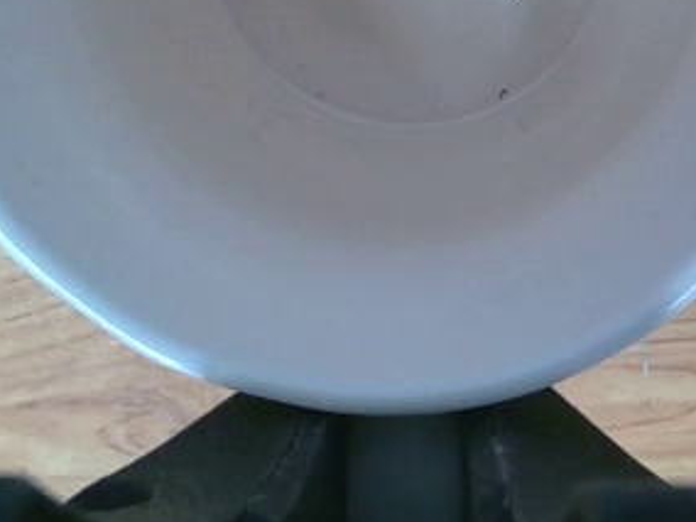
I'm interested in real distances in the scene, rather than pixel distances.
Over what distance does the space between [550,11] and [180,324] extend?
0.067 m

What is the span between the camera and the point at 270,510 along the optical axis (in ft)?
0.233

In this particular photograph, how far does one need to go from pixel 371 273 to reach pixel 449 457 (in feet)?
0.070

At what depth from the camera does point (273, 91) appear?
0.129 metres

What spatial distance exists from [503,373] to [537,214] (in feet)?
0.071

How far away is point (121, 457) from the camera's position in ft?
0.694

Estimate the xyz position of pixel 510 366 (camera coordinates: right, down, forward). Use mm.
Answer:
(16, 10, 92)

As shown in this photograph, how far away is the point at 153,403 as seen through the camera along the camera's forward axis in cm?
20.7

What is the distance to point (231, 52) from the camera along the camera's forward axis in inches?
4.99

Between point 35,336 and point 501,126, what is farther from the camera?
point 35,336

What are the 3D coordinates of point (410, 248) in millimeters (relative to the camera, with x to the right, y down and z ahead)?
(7, -1, 108)

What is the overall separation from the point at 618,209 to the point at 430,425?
0.030 m

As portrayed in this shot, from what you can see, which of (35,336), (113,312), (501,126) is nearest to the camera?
(113,312)

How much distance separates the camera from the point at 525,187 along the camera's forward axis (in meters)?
0.110

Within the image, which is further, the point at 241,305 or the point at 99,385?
the point at 99,385

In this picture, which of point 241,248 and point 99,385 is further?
point 99,385

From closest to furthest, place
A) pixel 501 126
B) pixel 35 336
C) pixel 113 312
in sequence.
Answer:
pixel 113 312
pixel 501 126
pixel 35 336

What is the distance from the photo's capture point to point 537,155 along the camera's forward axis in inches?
4.49

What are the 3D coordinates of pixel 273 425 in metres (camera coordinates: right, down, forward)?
(-0.007, 0.016, 0.096)

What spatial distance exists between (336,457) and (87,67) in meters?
0.049

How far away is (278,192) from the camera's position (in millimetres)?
114

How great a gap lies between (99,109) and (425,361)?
44 millimetres

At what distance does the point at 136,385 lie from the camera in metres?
0.206
